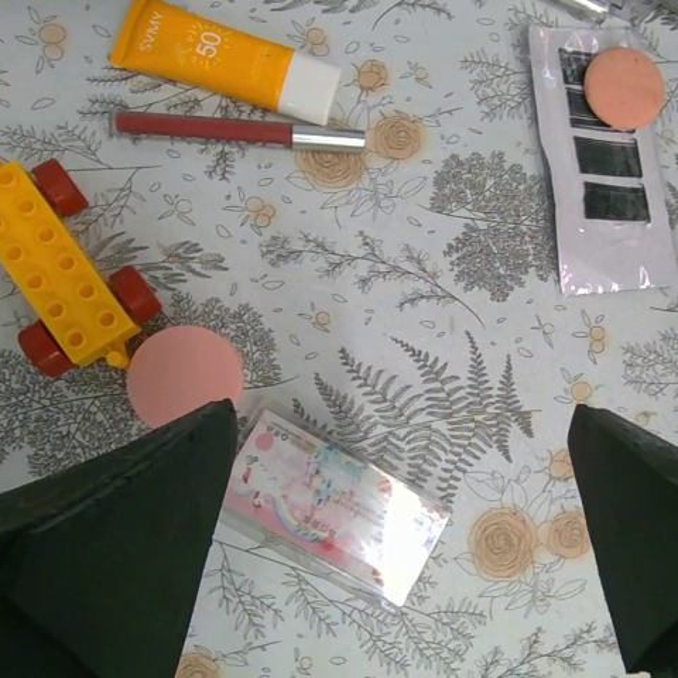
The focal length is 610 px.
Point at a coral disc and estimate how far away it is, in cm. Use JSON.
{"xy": [184, 375], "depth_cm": 29.6}
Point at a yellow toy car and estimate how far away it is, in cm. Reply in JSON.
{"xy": [48, 269], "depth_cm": 27.7}
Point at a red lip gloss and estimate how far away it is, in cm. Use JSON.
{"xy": [232, 130], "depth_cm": 32.0}
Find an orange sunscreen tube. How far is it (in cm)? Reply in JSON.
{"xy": [218, 57], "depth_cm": 31.6}
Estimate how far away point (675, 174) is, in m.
0.39
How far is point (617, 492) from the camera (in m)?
0.12
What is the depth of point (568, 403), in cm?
35.5
